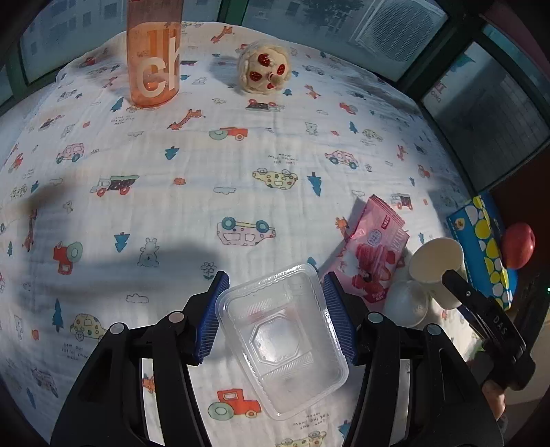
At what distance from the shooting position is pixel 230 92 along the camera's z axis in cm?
27.1

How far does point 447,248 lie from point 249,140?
26.4cm

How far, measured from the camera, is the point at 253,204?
0.681 ft

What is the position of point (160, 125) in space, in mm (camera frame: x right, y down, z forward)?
(-143, -119, 212)

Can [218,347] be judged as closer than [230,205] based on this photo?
Yes

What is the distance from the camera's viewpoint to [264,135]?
25.0 centimetres

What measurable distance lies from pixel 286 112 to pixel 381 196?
183 millimetres

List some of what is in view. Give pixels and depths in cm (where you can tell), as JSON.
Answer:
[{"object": "clear plastic tray", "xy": [282, 340]}, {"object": "worktop", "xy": [240, 165], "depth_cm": 22.1}]

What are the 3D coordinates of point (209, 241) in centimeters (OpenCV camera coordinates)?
(-5.9, 1.7, 18.0)

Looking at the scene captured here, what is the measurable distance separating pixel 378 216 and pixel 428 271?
0.09 metres

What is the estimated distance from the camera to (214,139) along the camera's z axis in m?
0.23

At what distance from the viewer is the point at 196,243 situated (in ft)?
0.58

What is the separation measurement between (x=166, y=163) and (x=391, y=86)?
0.66 m

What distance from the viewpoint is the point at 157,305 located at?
0.14 meters

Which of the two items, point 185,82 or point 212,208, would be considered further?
point 185,82

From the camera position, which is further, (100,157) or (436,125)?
(436,125)

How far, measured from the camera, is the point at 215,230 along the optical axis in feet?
0.61

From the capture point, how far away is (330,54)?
0.43 meters
